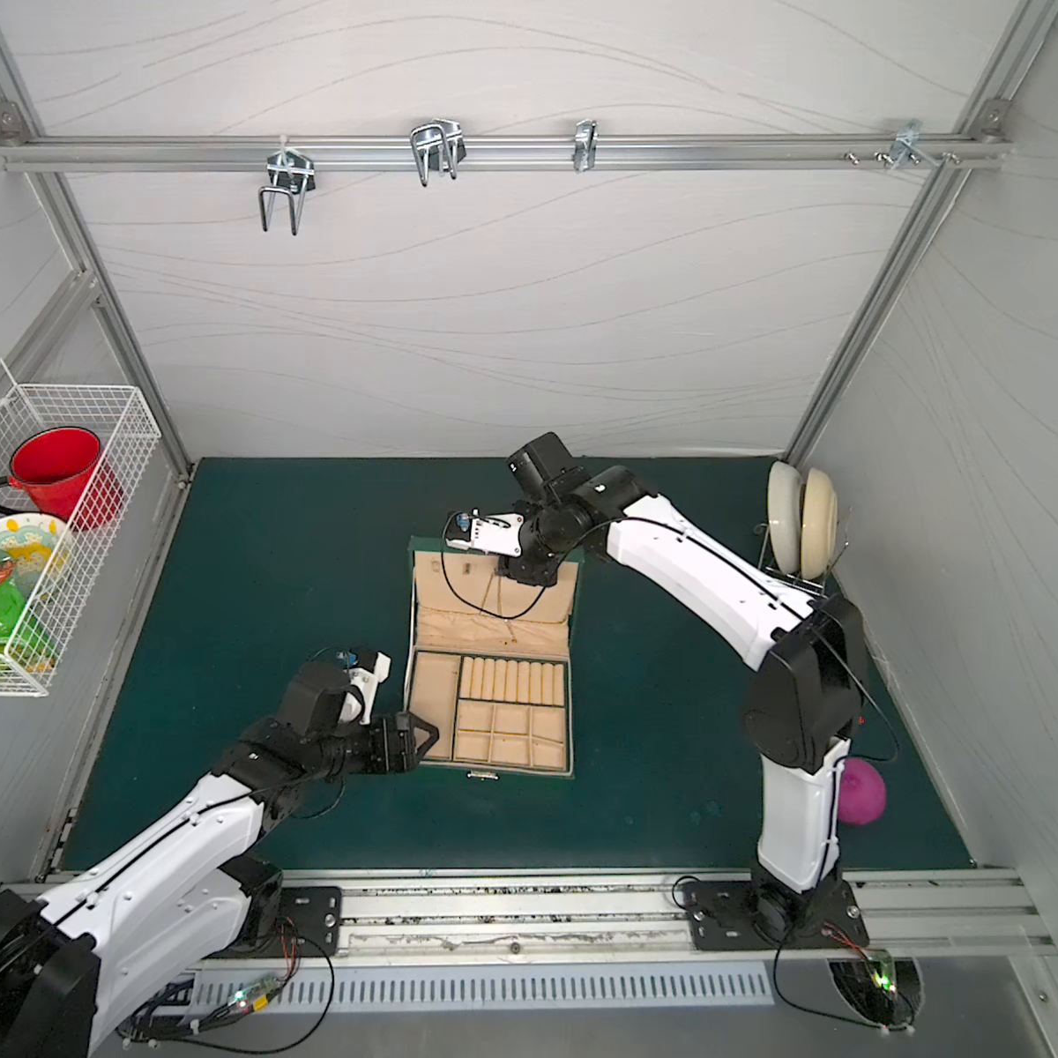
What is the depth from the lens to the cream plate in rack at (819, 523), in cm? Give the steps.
Edges: (819, 469), (819, 577)
True span ≈ 16.3 cm
Span in pixels = 577 − 469 = 108 px
Focal length ≈ 640 px
Distance from the camera = focal length × true span ÷ span in pixels = 640 × 16.3 ÷ 108 = 96.6 cm
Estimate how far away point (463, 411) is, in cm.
119.7
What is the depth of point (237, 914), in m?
0.621
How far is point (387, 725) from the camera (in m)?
0.737
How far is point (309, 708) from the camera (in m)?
0.649
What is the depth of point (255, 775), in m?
0.610
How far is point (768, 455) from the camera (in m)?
1.280
